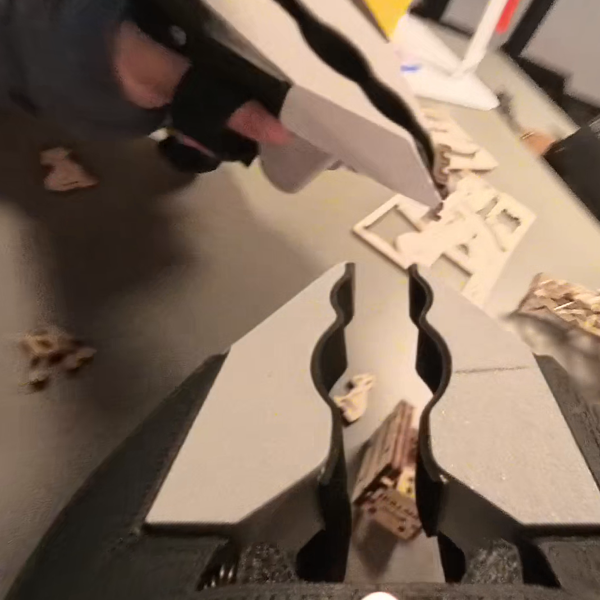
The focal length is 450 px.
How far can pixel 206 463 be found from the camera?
0.250ft

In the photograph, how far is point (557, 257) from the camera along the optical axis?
338mm

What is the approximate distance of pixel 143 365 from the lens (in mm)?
180

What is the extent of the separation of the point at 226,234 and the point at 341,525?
0.481ft

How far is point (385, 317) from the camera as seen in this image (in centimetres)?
23.4

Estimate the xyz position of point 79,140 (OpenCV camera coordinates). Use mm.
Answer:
(-107, -80, 254)

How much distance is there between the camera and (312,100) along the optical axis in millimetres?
150

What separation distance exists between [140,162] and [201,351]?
11.9 centimetres

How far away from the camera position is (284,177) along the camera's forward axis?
193 millimetres

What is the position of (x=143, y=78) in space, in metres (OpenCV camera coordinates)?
(-0.058, -0.086, 0.193)

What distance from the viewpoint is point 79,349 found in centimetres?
17.4

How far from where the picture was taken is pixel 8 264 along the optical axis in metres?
0.193

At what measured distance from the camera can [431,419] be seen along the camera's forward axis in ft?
0.251

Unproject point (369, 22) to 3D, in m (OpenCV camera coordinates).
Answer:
(0.029, -0.110, 0.180)
